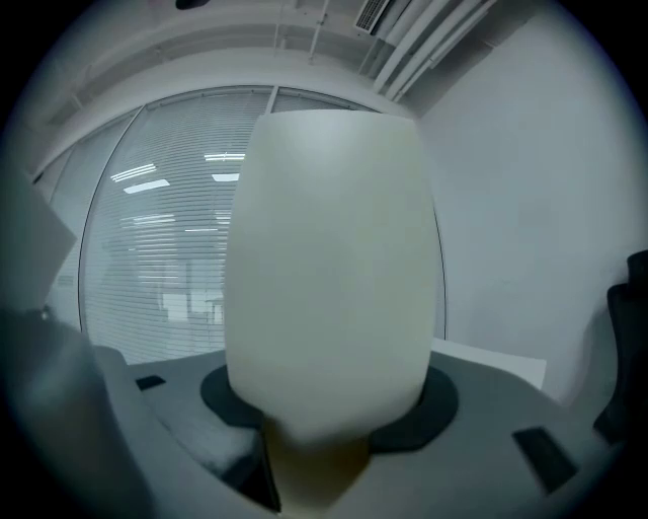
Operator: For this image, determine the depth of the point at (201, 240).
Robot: The camera is 506 millimeters from the point at (201, 240).
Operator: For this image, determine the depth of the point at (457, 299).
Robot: The camera is 761 millimeters from the point at (457, 299).
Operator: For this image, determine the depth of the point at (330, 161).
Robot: The camera is 53 millimeters from the point at (330, 161).
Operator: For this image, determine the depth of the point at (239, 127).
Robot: The camera is 602 millimeters from the point at (239, 127).
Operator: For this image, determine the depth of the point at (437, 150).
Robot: The camera is 825 millimeters from the point at (437, 150).
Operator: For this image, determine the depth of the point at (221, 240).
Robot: The camera is 530 millimeters from the point at (221, 240).
